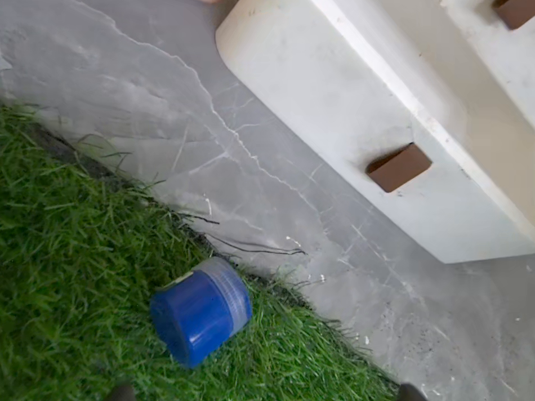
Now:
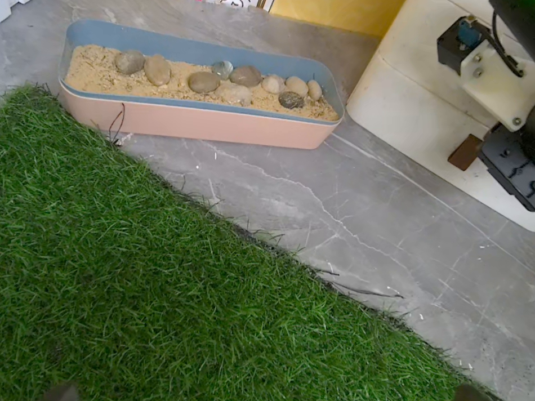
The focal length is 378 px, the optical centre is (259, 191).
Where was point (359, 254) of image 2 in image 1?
[255, 186]
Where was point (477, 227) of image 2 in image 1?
hidden
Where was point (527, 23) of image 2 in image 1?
moved
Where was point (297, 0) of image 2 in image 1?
out of view
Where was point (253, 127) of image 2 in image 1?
out of view
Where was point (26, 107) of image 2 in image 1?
out of view
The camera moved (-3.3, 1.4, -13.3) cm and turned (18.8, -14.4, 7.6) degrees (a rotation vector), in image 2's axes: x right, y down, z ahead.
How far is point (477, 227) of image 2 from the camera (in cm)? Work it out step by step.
Match in image 1: hidden, so can't triangulate
Estimated depth ≈ 41.7 cm
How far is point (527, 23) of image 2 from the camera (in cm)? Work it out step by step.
Match in image 1: it moved, so can't triangulate
Estimated depth ≈ 23.7 cm
